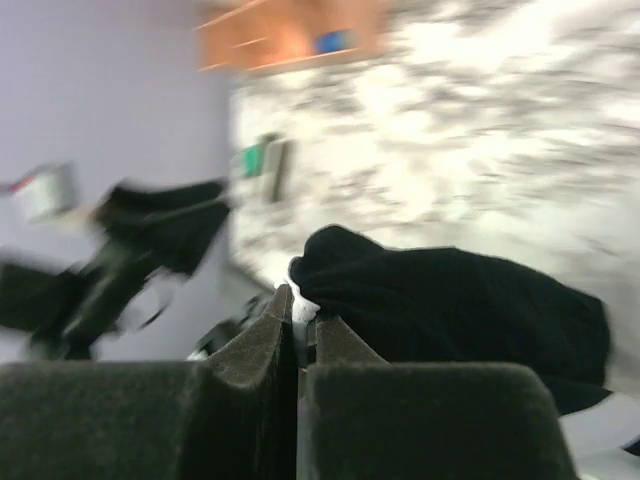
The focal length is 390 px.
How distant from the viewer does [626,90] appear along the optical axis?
26.8 centimetres

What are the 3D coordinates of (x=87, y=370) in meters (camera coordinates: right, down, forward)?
(-0.021, 0.011, 0.034)

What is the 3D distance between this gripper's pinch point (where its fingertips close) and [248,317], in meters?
0.568

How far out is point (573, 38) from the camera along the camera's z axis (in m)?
0.290

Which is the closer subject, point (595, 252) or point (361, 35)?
point (595, 252)

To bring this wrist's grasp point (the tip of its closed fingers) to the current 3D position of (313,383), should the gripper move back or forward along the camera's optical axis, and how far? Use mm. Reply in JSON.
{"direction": "back", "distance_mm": 116}

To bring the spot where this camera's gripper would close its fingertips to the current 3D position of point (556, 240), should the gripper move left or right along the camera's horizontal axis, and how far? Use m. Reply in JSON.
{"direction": "right", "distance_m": 0.194}

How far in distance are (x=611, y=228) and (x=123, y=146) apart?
28.15 inches

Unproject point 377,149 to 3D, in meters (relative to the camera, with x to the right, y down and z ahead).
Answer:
(0.064, -0.110, 0.462)

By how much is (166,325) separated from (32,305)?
50.1cm

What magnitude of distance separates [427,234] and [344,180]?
147 millimetres

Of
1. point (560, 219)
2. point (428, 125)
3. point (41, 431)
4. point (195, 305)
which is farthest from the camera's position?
point (195, 305)

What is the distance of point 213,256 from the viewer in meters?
0.850

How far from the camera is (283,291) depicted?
0.134 metres

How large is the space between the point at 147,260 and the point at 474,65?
346 millimetres

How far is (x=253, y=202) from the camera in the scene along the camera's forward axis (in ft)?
2.372

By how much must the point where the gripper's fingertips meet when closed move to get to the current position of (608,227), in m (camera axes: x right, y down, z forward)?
(0.215, -0.031, 0.135)

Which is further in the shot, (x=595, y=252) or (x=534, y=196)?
(x=534, y=196)

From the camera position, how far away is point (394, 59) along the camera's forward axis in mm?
428

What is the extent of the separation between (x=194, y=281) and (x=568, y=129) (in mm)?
731

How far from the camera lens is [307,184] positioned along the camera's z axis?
582 mm

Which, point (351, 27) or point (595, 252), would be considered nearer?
point (595, 252)

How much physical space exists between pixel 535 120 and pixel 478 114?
0.053 metres

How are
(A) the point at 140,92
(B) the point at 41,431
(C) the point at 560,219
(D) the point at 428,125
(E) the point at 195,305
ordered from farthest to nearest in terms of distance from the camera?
(E) the point at 195,305, (A) the point at 140,92, (D) the point at 428,125, (C) the point at 560,219, (B) the point at 41,431

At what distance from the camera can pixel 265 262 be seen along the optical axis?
2.329 feet

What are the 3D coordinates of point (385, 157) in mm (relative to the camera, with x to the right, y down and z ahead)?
(72, -99, 453)

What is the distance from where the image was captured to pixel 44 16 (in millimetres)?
586
